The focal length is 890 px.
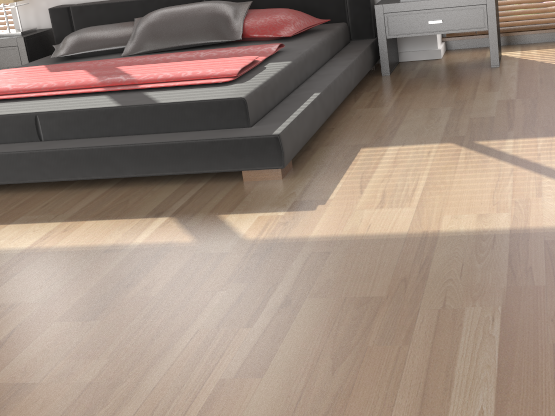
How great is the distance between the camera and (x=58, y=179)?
372 centimetres

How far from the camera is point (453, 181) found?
315cm

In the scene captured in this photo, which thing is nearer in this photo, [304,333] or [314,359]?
[314,359]

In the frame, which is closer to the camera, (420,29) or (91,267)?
(91,267)

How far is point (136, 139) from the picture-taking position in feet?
11.9

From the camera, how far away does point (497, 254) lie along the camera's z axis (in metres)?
2.48

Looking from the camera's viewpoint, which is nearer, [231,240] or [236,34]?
[231,240]

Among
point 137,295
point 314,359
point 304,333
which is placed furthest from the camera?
point 137,295

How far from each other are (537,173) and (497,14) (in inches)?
90.3

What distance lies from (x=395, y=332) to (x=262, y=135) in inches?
57.3

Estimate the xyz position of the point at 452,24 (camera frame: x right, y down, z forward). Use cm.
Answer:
(101, -106, 503)

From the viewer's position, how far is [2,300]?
8.88 feet

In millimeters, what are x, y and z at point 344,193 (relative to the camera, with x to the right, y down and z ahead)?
(243, -53, 3201)

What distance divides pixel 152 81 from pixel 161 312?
1.79 m

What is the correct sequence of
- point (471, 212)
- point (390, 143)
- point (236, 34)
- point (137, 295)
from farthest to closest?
point (236, 34)
point (390, 143)
point (471, 212)
point (137, 295)

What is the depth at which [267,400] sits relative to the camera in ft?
6.33

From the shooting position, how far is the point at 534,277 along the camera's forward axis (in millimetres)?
2297

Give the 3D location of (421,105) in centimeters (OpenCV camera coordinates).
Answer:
(72, -51, 437)

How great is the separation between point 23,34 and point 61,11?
0.29 metres

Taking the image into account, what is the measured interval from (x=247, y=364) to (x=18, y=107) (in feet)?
7.58

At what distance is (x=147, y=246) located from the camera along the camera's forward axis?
2.97 m

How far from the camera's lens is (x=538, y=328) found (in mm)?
2035

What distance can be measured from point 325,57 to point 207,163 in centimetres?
156
